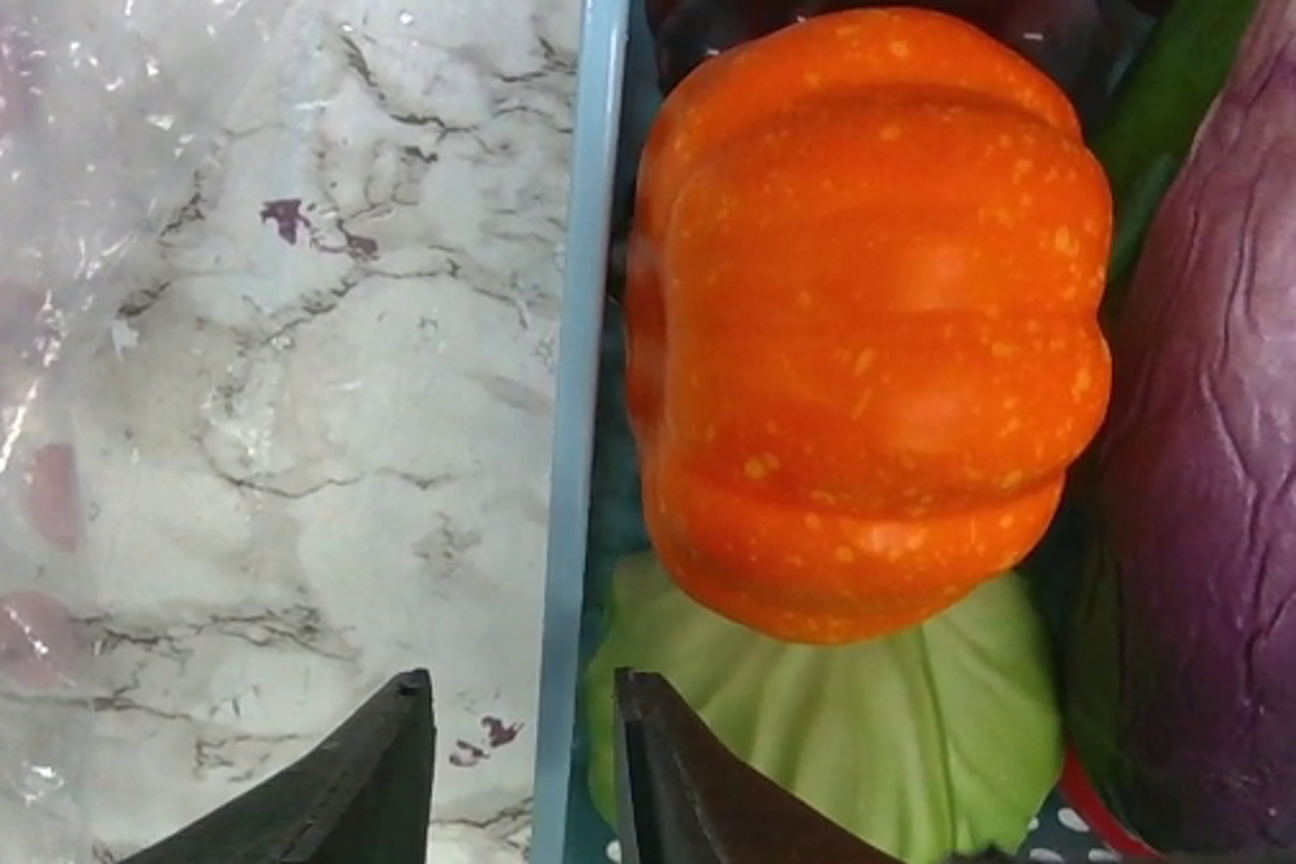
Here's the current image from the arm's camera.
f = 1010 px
- How broad is the orange pumpkin?
- 2.4 inches
